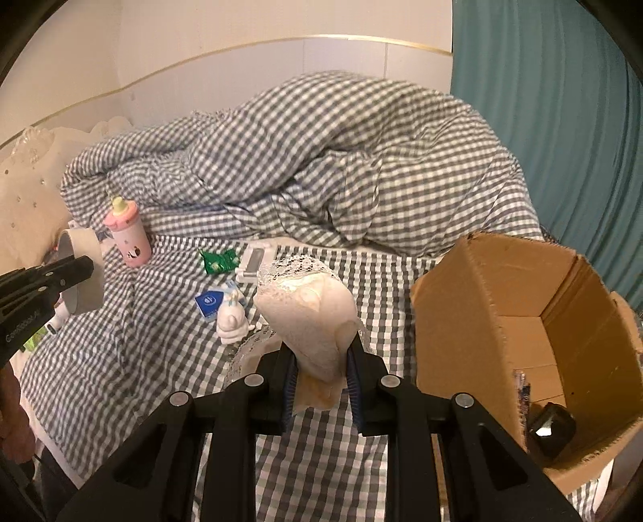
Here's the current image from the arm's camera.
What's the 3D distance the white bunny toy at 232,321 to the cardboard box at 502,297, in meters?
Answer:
0.390 m.
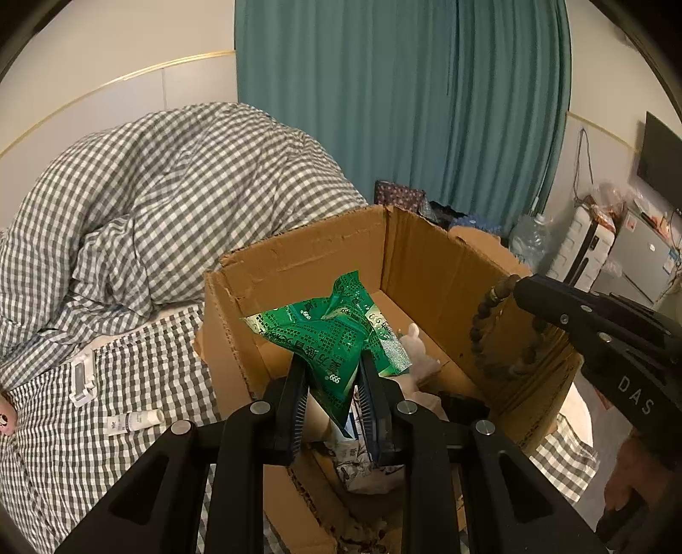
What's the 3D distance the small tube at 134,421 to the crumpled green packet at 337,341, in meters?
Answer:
0.323 m.
